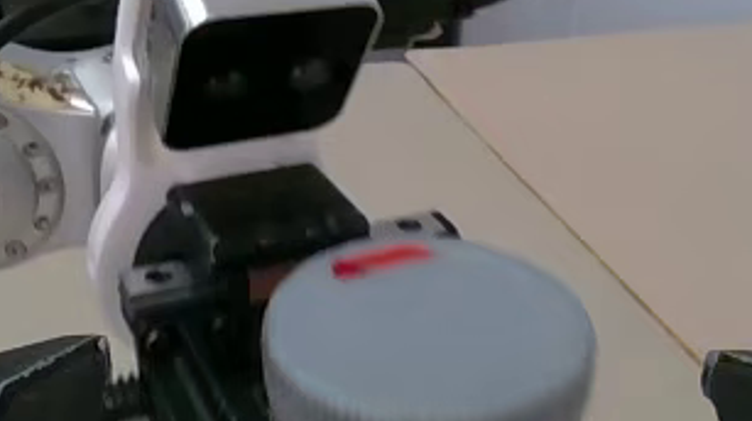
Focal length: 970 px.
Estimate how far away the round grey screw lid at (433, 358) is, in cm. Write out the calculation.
True span: about 4.3 cm
Edge pixels: (265, 358), (594, 358)
Apparent span = 594 - 265 = 329 px
Depth = focal length * true span / apparent span = 970 * 4.3 / 329 = 12.7 cm
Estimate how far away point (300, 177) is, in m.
0.210
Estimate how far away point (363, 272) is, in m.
0.145
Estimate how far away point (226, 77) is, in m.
0.179
